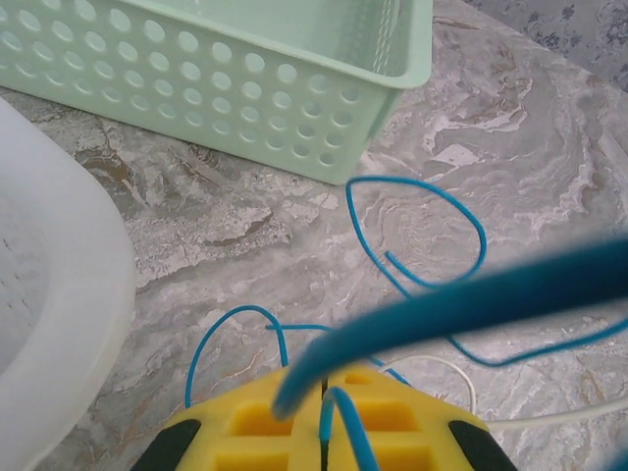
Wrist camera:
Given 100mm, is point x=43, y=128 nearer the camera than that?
no
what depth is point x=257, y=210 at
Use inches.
approximately 8.2in
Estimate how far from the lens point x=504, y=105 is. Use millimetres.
approximately 317mm
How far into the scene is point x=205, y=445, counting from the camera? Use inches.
approximately 2.2in
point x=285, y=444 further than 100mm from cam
no
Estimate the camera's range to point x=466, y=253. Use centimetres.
approximately 22.5cm
